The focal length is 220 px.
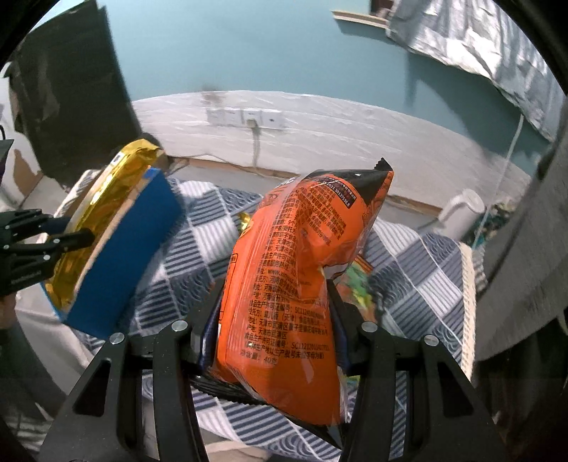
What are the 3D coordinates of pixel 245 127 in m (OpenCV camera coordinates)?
(-0.123, -0.431, 0.849)

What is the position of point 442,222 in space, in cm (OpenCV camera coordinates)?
(67.1, -3.2, 69.0)

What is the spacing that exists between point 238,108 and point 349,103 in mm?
432

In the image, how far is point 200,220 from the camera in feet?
1.302

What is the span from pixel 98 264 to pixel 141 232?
101 mm

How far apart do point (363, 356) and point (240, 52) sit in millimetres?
853

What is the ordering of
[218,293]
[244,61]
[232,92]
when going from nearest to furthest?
[218,293] → [244,61] → [232,92]

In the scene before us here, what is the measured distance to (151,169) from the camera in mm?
344

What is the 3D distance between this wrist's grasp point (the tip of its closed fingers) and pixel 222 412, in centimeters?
23.4

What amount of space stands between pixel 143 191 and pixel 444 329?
55.7 centimetres

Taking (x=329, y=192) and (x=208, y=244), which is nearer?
(x=329, y=192)

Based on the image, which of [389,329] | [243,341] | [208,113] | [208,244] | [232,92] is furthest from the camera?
[208,113]

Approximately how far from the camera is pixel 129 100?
830mm

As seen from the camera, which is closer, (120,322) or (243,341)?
(243,341)

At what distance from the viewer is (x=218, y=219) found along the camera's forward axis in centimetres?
40.2

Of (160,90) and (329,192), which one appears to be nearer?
(329,192)

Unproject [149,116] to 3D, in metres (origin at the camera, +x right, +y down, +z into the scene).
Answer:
(-0.664, -0.604, 0.908)

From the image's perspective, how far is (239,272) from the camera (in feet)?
0.298

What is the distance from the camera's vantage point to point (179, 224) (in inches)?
15.61

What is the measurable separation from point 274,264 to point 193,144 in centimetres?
110.7

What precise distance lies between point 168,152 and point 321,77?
3.030 ft

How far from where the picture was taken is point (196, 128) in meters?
0.913

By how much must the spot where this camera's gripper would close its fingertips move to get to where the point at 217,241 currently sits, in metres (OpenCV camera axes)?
(-0.103, -0.017, 0.250)

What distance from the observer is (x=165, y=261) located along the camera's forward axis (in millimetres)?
347

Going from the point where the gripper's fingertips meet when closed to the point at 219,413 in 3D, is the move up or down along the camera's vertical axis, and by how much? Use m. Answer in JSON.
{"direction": "down", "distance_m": 0.208}

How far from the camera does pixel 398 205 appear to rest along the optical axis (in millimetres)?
881

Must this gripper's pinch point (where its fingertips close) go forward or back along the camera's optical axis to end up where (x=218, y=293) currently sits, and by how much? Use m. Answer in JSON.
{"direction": "back", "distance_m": 0.035}
